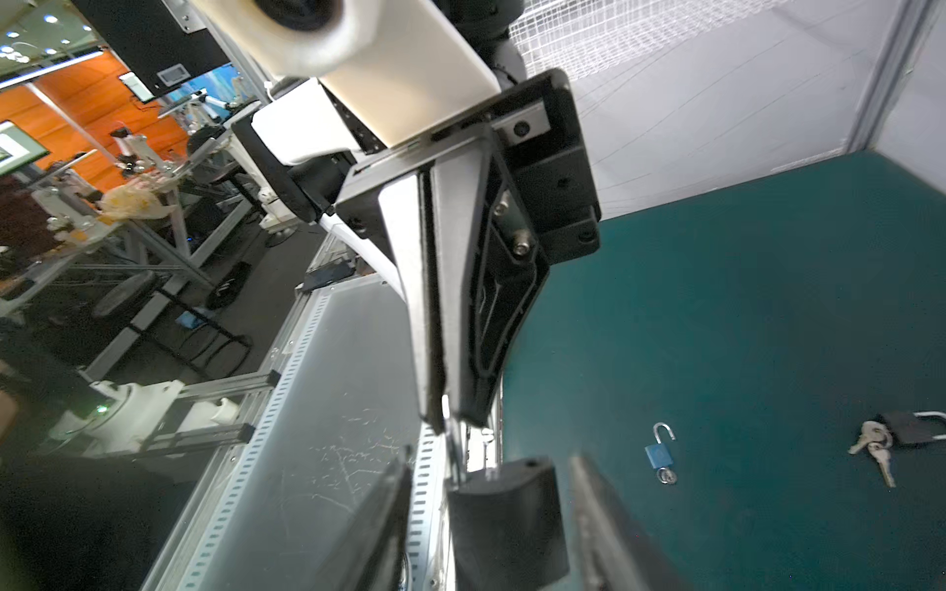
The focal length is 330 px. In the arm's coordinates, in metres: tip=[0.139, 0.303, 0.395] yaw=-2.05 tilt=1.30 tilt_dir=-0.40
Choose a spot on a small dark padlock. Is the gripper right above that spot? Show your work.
Small dark padlock: at (507, 532)
Going straight down, the gripper lands at: (487, 474)
Error right in the picture ≈ 0.004 m
Error up in the picture ≈ -0.012 m
Picture right, in the arm's axes = (cos(yaw), sin(yaw)) = (cos(-2.05), sin(-2.05)) = (-0.461, -0.887)
Picture up, in the arm's axes = (-sin(yaw), cos(yaw)) = (0.887, -0.461)
Move = error right × picture right + error up × picture up = 0.004 × (-0.461, -0.887) + (-0.012) × (0.887, -0.461) = (-0.012, 0.002) m
New position = tip + move = (0.139, 0.303) + (-0.012, 0.002) = (0.127, 0.305) m
Length of the move = √((-0.012)² + 0.002²) = 0.012 m
Lined up (within 0.02 m)? 0.012 < 0.02, so yes
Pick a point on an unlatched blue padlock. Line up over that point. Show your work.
Unlatched blue padlock: at (658, 452)
Going straight down, the gripper lands at: (487, 474)
Error right in the picture ≈ 0.114 m
Error up in the picture ≈ 0.131 m
Picture right, in the arm's axes = (cos(yaw), sin(yaw)) = (cos(-2.05), sin(-2.05)) = (-0.461, -0.887)
Picture up, in the arm's axes = (-sin(yaw), cos(yaw)) = (0.887, -0.461)
Move = error right × picture right + error up × picture up = 0.114 × (-0.461, -0.887) + 0.131 × (0.887, -0.461) = (0.064, -0.162) m
New position = tip + move = (0.139, 0.303) + (0.064, -0.162) = (0.203, 0.141) m
Length of the move = √(0.064² + (-0.162)²) = 0.174 m
Already lined up (within 0.02 m)? 0.174 ≥ 0.02, so no
